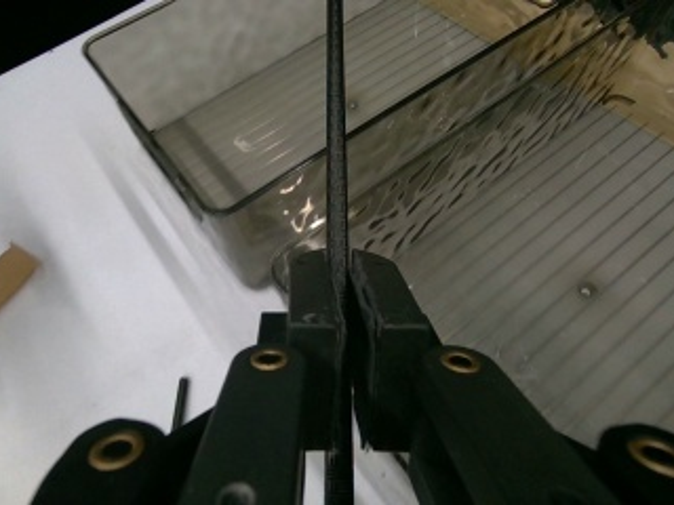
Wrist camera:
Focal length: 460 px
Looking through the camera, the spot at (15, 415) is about 8.6 inches away.
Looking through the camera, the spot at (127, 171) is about 11.6 inches away.
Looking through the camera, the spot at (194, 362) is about 9.0 inches away.
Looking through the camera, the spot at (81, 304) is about 9.7 inches away.
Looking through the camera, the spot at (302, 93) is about 12.5 inches away.
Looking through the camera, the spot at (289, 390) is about 2.4 inches away.
